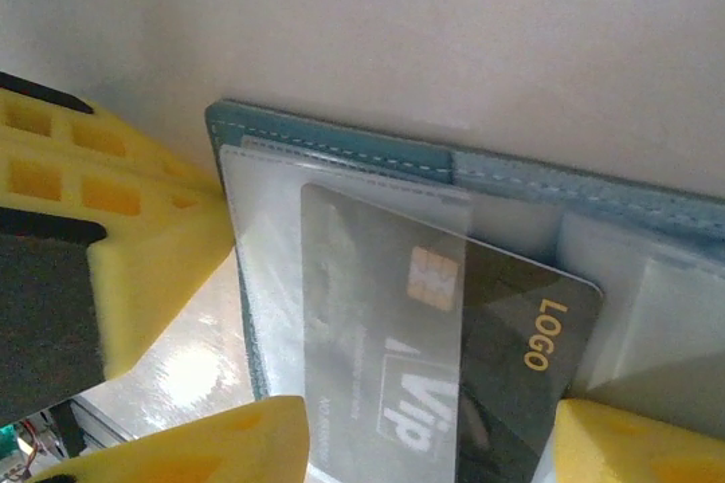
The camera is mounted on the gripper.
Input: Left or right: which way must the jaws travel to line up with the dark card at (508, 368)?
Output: Right
